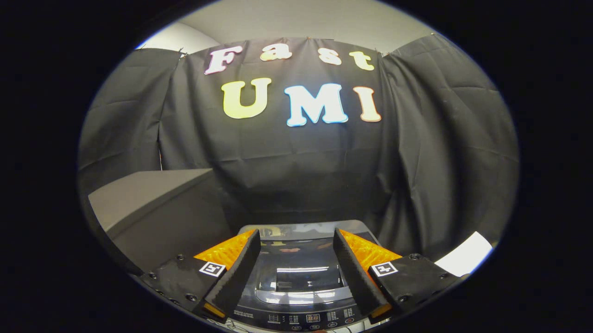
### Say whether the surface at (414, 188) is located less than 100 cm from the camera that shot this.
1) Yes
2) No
1) Yes

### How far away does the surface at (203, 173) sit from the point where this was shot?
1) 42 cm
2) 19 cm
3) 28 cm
3) 28 cm

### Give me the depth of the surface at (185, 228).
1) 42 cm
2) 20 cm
2) 20 cm

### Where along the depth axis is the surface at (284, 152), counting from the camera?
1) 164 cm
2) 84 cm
2) 84 cm

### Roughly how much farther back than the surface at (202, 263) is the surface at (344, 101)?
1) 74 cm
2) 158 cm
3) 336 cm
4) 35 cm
1) 74 cm

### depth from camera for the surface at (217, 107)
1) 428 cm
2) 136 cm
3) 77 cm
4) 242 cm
3) 77 cm

